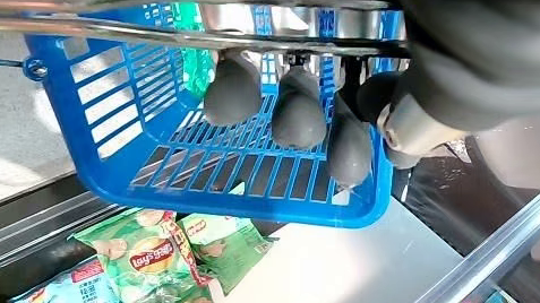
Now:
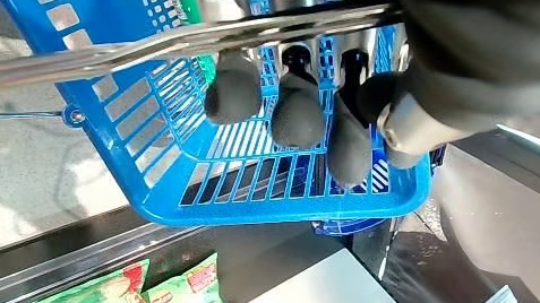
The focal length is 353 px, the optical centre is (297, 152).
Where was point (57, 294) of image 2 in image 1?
[93, 225]
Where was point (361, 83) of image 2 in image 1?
on the gripper
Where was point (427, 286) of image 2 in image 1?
[450, 208]
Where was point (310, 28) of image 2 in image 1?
moved
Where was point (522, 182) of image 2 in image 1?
out of view
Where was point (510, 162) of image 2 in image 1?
out of view
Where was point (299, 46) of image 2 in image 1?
on the gripper
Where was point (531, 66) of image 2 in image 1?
on the gripper
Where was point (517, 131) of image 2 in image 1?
out of view
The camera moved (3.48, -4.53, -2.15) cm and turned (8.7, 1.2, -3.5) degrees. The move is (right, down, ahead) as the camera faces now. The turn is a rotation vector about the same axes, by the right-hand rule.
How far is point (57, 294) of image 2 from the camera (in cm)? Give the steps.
Match in image 1: (93, 225)
Lens distortion: small
With the camera's turn undone = (93, 225) rotated by (-8.7, -1.2, 3.5) degrees = (68, 271)
Disparity in y = 271 - 294 = -23 px
Pixels from centre = 271 - 152 = 119 px
Depth = (focal length × move down - pixels from centre × move ahead) / disparity = (353 × (-4.53) - 119 × (-2.15)) / (-23) = (-1599.09 - (-255.85)) / (-23) = -1343.24 / (-23) = 58.4 cm
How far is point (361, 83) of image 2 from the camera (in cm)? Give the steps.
Match in image 1: it moves with the camera, so can't triangulate
Depth ≈ 13.2 cm
